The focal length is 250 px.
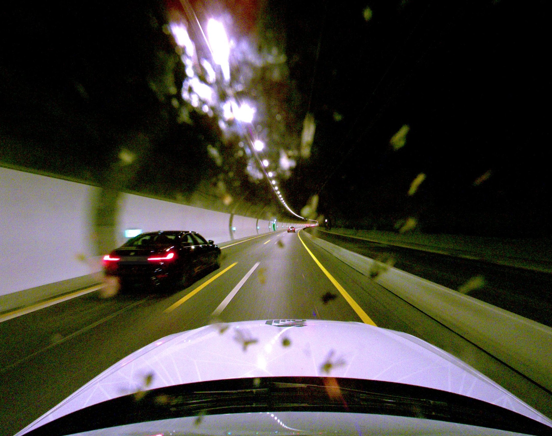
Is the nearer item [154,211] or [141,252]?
[141,252]

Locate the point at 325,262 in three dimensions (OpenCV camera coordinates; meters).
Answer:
(2.08, 1.84, 10.26)

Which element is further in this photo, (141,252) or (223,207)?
(223,207)

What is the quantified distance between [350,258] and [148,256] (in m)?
6.93

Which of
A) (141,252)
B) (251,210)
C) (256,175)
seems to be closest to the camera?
(141,252)

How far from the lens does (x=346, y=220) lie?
4431 cm

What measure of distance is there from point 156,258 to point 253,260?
258 inches

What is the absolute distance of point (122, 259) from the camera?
451 cm

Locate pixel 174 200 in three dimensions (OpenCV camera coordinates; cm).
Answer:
(-596, -99, 1491)

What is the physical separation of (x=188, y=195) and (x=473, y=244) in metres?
16.6

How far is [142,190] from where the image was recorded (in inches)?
457

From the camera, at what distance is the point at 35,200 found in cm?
707

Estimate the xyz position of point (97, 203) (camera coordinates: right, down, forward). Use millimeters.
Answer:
(-6515, -515, 9346)

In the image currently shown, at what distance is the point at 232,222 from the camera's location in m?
30.3

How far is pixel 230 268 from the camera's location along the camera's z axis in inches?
361

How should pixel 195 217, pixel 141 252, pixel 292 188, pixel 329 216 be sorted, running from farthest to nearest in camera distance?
pixel 329 216, pixel 292 188, pixel 195 217, pixel 141 252

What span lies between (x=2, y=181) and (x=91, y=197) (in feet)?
8.84

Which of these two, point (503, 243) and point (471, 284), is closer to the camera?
point (471, 284)

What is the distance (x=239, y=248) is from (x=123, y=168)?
31.4ft

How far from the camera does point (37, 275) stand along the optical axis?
6.93m

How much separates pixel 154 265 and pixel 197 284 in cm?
228

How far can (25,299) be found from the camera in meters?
5.46

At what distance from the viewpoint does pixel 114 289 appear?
446 cm
